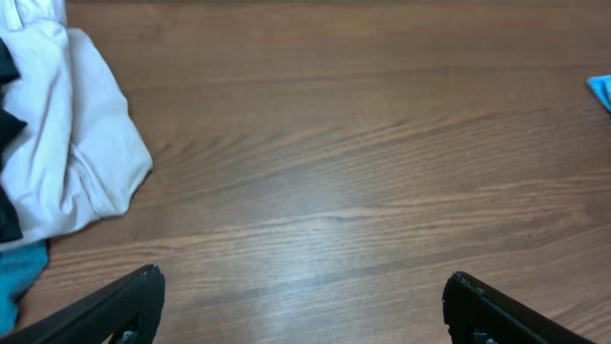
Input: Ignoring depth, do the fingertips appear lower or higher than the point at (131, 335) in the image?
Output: higher
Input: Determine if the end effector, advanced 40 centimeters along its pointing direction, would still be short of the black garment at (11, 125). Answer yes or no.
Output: no
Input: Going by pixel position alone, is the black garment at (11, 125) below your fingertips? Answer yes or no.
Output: no
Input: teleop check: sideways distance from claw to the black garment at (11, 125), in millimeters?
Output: left: 252
